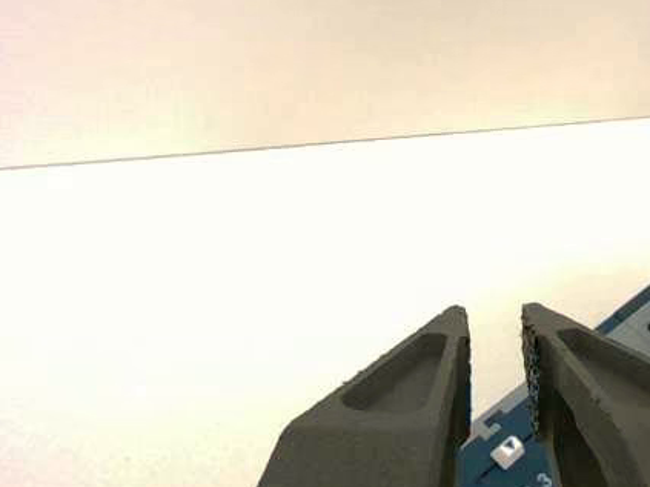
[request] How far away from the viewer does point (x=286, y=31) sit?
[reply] Roughly 25.7 inches
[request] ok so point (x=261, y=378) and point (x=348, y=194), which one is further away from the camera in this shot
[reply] Point (x=348, y=194)
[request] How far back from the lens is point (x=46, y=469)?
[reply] Roughly 20.6 inches
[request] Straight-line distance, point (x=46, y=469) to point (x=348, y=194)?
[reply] Roughly 14.2 inches
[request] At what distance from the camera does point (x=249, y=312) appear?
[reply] Roughly 24.2 inches
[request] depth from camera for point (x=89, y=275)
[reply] Roughly 25.2 inches
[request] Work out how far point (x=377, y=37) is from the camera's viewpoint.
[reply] Roughly 26.5 inches
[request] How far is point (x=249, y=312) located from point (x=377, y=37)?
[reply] Roughly 11.8 inches
